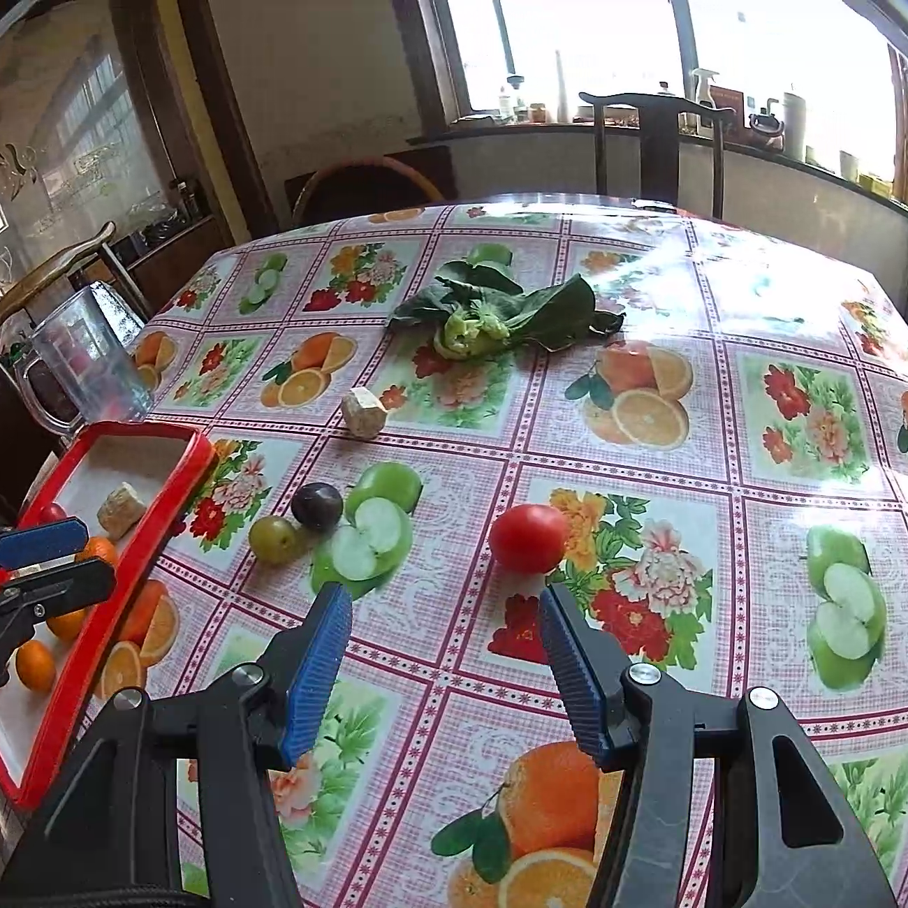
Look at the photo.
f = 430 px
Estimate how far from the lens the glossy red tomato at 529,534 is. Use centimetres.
~17.1 centimetres
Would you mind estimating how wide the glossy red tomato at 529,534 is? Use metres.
~0.033 metres
